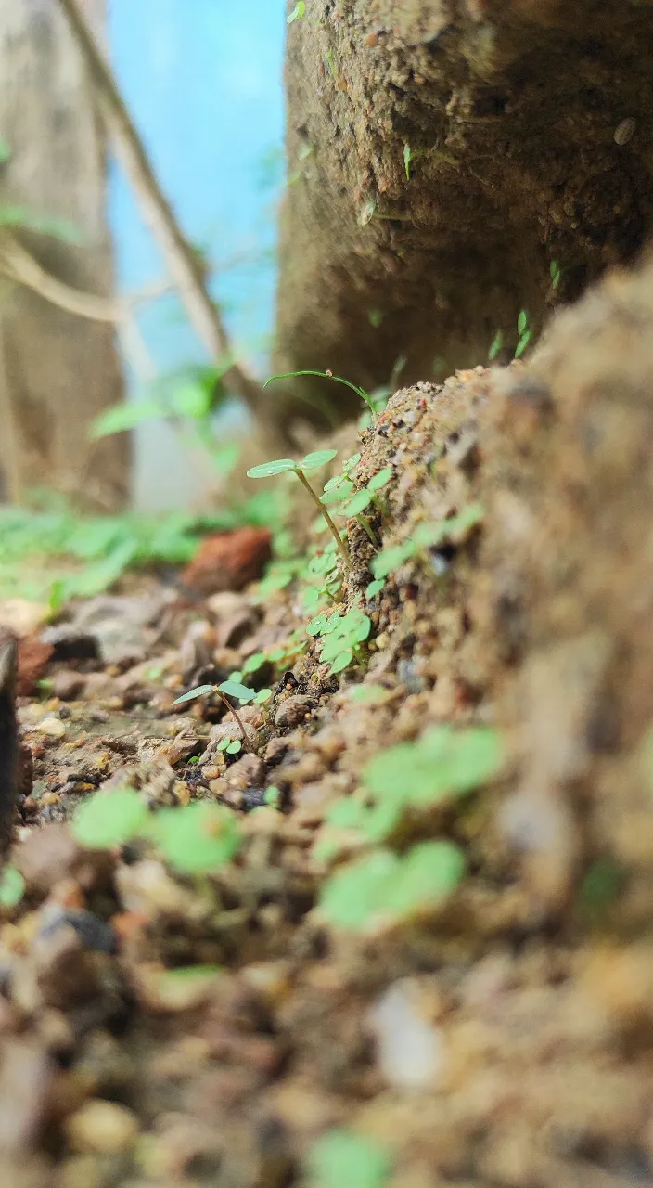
**Question:** What's the range from the camera to the gravel pebble at pixel <102, 1128>?
**Answer:** The distance between the camera and the gravel pebble at pixel <102, 1128> comes out to 87 mm.

**Question:** What distance is the clover-like leaf at pixel <198, 836> from the camera at?
**Answer:** In this image, the depth of the clover-like leaf at pixel <198, 836> is roughly 100 mm.

**Question:** The small stone at pixel <406, 1039> closer than the spot at <620, 31>?
**Answer:** Yep.

**Question:** What's the camera's distance to the small green leaf at pixel <392, 886>?
**Answer:** The z-distance from the camera to the small green leaf at pixel <392, 886> is 92 mm.

**Question:** When you look at this photo, can you tell me which of the two, the spot at <487, 873> or the spot at <454, 546>, is positioned farther away from the camera that took it?
**Answer:** Looking at the spot at <487, 873> and the spot at <454, 546>, the one further back is the spot at <454, 546>.

**Question:** For this image, determine the depth of the spot at <262, 892>.
**Answer:** The estimated depth of the spot at <262, 892> from the camera is 106 mm.

